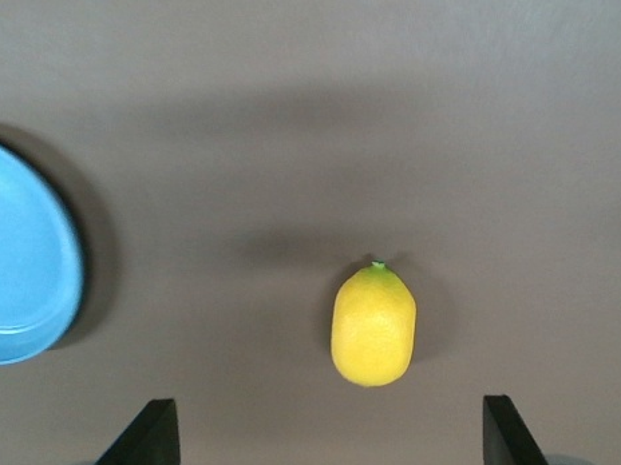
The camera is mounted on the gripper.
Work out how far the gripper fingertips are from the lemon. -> I'd put it at 17.7 centimetres.
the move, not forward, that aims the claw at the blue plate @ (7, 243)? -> Shift 27.2 centimetres to the left and 0.9 centimetres up.
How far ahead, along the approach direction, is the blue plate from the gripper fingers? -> Still 24.9 centimetres.
